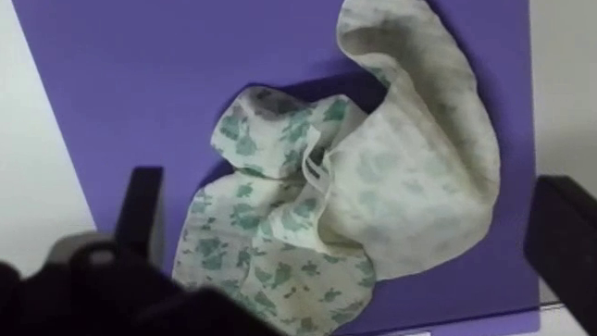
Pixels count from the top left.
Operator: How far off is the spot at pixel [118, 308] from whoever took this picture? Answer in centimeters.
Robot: 10.1 cm
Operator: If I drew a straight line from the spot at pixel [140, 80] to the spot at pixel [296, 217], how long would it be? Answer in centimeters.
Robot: 11.3 cm
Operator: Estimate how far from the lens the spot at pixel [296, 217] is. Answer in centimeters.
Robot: 34.2 cm
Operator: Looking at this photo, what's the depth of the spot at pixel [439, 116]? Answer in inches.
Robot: 14.0 in
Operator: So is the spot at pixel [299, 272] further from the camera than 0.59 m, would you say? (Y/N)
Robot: N
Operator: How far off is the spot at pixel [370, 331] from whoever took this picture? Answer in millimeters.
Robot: 459 mm
